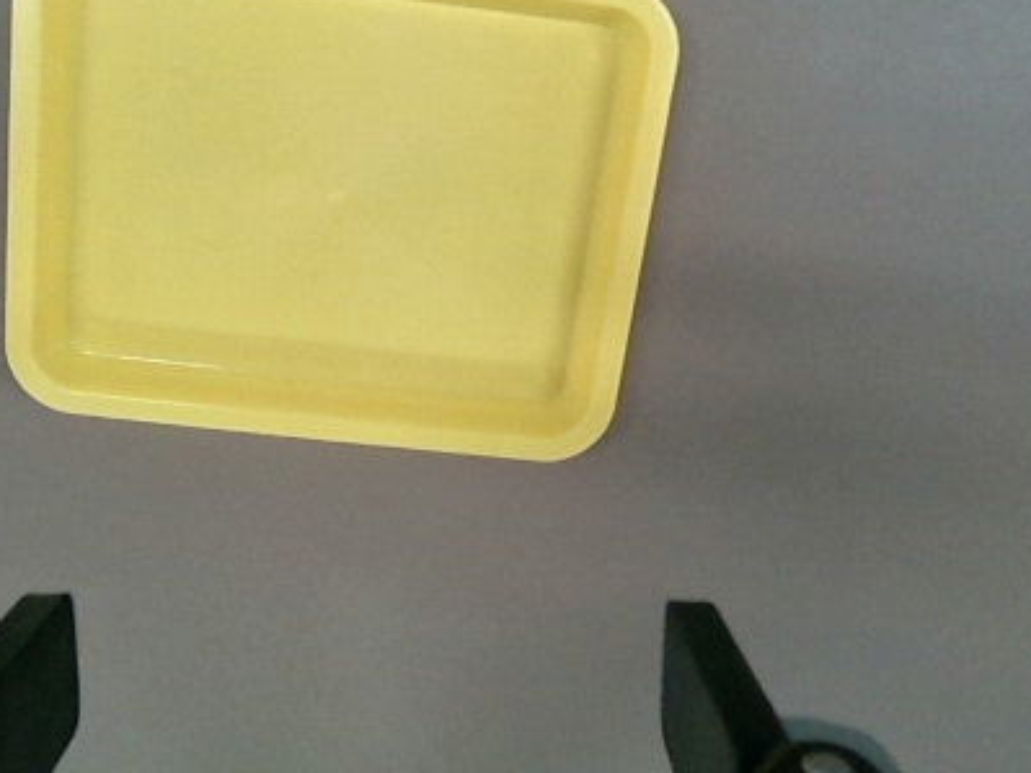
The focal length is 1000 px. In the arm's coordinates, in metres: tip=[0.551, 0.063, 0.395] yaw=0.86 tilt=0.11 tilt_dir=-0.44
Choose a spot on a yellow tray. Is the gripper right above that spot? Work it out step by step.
Yellow tray: at (29, 179)
Where the gripper would land: (399, 209)
Offset right in the picture ≈ -0.191 m
Offset up in the picture ≈ 0.023 m
Picture right, in the arm's axes = (cos(yaw), sin(yaw)) = (cos(0.86), sin(0.86)) = (0.652, 0.758)
Picture up, in the arm's axes = (-sin(yaw), cos(yaw)) = (-0.758, 0.652)
Move = offset right · picture right + offset up · picture up = -0.191 · (0.652, 0.758) + 0.023 · (-0.758, 0.652) = (-0.142, -0.130) m
Target = tip + move = (0.551, 0.063) + (-0.142, -0.130) = (0.409, -0.067) m
Distance to move = √((-0.142)² + (-0.130)²) = 0.193 m
Lined up (within 0.02 m)? 0.193 ≥ 0.02, so no
